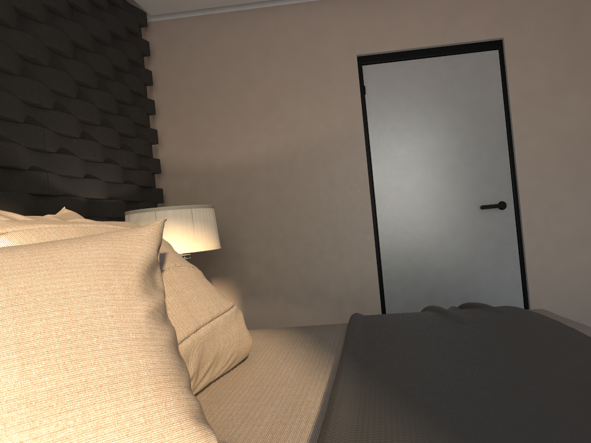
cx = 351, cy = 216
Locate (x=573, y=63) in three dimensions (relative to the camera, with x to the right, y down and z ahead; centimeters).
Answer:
(149, -102, 339)

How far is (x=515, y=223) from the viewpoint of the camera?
3469 millimetres

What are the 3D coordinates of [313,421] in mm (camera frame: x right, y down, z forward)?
(-65, 352, 870)

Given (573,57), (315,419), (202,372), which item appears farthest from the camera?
(573,57)

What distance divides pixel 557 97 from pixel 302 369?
2.91 meters

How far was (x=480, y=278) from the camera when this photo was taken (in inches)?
137

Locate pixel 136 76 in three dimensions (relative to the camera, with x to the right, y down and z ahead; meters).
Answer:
(-1.35, -0.88, 3.19)

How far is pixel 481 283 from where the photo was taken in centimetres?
348

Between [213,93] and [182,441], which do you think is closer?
[182,441]

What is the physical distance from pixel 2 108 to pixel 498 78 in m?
2.85

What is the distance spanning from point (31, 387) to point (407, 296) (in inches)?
120

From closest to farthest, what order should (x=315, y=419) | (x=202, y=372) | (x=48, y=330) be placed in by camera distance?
(x=48, y=330) → (x=315, y=419) → (x=202, y=372)

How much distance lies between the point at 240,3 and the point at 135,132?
1138mm

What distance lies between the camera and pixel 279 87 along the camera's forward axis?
3533 millimetres

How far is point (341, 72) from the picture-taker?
350 centimetres

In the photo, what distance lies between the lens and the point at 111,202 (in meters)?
2.76

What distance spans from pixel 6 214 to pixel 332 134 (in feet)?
8.02

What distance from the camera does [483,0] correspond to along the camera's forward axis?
3.44m

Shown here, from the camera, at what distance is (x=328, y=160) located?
11.5 feet

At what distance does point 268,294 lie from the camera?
139 inches

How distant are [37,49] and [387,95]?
2.09 metres

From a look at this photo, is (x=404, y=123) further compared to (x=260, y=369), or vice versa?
(x=404, y=123)

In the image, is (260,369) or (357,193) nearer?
(260,369)
